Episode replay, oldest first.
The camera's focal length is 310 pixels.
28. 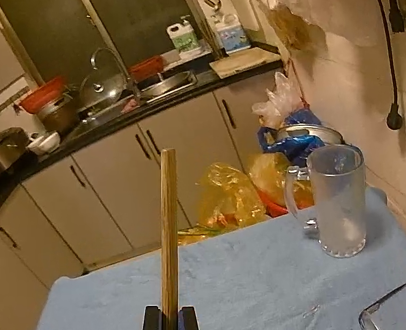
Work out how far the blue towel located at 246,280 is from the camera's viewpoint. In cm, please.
44.8
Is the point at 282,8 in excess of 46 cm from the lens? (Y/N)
Y
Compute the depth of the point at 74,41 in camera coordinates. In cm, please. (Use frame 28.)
171.4
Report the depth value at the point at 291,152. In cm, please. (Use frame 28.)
87.2
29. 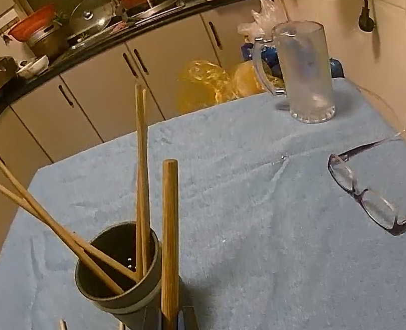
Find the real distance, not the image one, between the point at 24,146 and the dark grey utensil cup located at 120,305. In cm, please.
154.8
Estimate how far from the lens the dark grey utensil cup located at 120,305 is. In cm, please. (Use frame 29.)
21.9
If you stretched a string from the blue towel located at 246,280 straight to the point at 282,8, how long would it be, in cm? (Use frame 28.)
69.9
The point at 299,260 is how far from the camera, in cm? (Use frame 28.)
44.7
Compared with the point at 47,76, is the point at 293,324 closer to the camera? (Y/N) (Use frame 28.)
Y
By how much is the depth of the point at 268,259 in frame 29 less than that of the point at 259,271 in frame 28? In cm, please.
14.3
